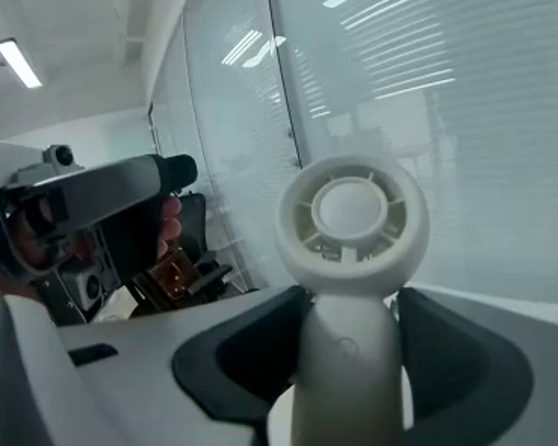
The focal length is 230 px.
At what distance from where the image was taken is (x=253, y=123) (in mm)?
1014

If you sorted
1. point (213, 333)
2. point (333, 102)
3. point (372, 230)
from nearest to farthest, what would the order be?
1. point (213, 333)
2. point (372, 230)
3. point (333, 102)

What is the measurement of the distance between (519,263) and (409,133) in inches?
17.11

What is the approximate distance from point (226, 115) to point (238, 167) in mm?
297

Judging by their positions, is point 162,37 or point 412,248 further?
point 162,37

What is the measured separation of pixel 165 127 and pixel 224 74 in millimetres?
2018

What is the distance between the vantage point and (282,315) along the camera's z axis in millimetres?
96

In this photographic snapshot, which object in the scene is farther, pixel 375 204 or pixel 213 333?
pixel 375 204

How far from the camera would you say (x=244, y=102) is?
1015 millimetres

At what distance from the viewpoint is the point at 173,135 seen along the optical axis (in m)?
2.49

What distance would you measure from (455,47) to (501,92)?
0.14m

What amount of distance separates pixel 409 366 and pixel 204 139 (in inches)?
71.17

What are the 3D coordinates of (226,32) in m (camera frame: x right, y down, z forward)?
(-0.337, -0.931, 0.952)

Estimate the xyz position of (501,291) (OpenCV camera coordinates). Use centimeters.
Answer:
(55.0, 21.6, 41.8)

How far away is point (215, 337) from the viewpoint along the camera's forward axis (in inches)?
2.85

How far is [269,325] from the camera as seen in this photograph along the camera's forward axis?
0.09 metres

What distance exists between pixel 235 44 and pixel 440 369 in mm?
1268

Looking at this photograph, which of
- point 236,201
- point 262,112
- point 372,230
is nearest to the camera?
point 372,230

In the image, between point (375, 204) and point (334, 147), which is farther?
point (334, 147)

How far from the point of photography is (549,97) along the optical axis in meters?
0.18

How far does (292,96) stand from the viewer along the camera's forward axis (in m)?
0.75

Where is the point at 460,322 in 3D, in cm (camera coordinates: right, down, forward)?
(5.5, 3.6, 5.8)

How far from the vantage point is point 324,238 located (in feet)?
0.35
